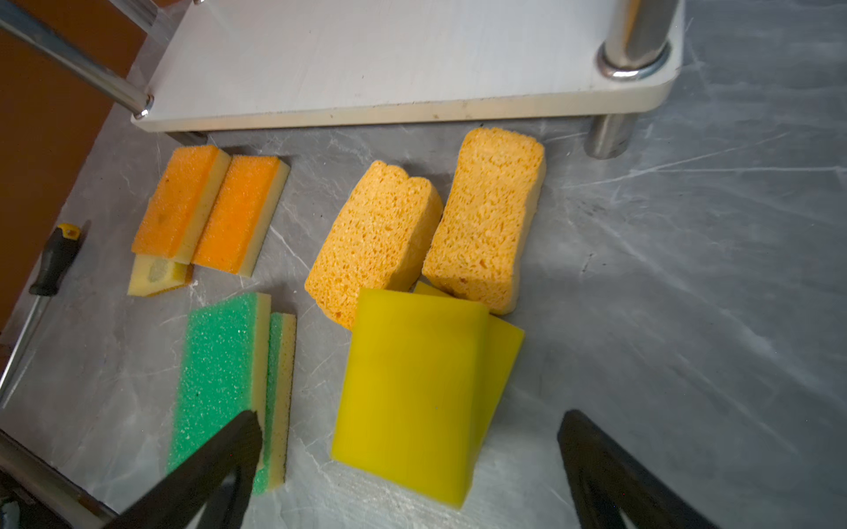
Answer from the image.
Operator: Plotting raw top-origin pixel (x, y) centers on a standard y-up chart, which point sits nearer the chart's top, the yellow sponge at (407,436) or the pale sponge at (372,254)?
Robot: The yellow sponge.
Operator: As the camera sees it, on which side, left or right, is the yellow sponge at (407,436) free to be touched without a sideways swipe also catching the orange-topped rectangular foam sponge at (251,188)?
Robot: Right.
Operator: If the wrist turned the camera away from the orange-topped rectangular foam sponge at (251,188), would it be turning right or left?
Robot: Right.
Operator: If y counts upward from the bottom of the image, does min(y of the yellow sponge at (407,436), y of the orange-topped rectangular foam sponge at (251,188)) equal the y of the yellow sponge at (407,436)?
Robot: Yes.
